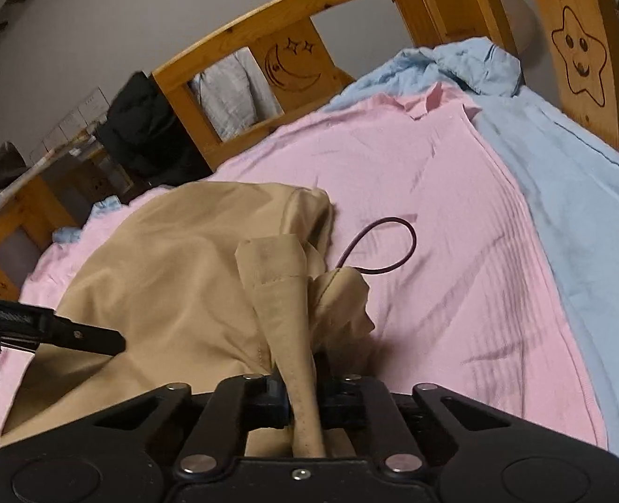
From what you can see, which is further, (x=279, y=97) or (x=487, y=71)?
(x=279, y=97)

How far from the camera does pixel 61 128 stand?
7.299 ft

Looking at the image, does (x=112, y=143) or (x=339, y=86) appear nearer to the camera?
(x=339, y=86)

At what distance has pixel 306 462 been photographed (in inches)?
2.16

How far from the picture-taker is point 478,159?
9.61 inches

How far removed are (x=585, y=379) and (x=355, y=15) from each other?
2147 millimetres

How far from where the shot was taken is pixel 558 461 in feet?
0.15

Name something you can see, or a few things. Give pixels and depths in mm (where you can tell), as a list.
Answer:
- dark cord [386,246]
- light blue sheet [601,217]: 172 mm

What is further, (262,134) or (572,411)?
(262,134)

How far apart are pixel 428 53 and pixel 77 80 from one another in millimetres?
2712

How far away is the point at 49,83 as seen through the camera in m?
1.98

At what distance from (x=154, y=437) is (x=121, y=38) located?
270.2 cm

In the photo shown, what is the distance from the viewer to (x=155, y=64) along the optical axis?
6.548 feet

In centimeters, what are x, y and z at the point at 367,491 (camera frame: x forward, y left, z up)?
(4.7, -1.0, -3.9)

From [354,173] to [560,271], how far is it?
0.24 metres

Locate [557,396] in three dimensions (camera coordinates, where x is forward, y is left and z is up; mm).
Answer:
(113, -108, -60)

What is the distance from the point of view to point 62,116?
2.16 meters

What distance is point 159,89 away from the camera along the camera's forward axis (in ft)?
2.87
